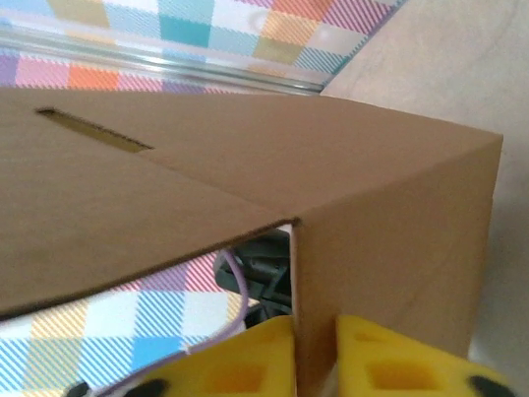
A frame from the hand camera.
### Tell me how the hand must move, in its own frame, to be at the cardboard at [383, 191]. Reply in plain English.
The gripper should go 1.9 cm to the right, 2.5 cm up and 2.7 cm forward.

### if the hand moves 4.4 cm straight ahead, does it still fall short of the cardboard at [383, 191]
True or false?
False.

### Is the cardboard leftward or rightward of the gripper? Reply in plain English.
Right, as far as I can tell.

